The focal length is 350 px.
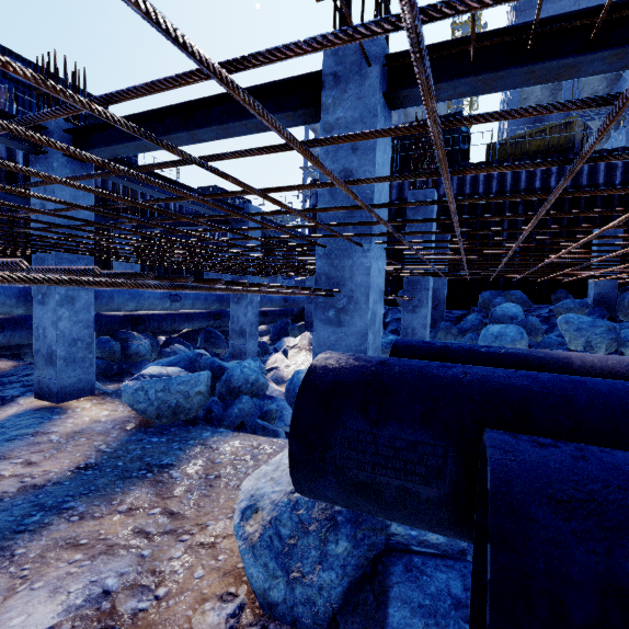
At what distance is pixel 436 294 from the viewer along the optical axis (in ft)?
41.6

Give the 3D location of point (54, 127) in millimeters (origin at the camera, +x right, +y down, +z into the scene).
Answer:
(-3904, -2803, 5460)

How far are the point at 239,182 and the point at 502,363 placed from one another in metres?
1.70

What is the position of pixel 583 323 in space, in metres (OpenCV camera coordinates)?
(6.69, 0.24, 8.50)

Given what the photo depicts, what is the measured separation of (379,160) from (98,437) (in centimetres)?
453

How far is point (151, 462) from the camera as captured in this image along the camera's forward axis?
12.2ft

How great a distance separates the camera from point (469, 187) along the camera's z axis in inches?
565

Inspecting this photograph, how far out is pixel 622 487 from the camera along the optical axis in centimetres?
52

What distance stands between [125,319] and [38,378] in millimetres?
3886

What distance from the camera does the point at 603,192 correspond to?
1663mm

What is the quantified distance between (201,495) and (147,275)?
2.42 meters

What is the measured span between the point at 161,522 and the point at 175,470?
0.86 metres

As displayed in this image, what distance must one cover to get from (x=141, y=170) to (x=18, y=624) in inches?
92.9

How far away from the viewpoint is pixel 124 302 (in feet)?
29.1

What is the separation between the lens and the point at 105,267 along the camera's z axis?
16.5 meters

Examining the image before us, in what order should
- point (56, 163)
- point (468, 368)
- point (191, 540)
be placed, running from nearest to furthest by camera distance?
point (468, 368) → point (191, 540) → point (56, 163)

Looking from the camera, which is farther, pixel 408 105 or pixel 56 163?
pixel 56 163

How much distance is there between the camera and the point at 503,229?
265 cm

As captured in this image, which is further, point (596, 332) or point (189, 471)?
point (596, 332)

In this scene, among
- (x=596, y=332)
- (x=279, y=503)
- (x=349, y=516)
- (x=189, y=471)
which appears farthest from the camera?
(x=596, y=332)

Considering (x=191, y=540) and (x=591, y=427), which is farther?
(x=191, y=540)

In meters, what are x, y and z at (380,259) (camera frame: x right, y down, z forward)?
(0.73, -0.60, 3.81)

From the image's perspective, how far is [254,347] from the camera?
34.7ft
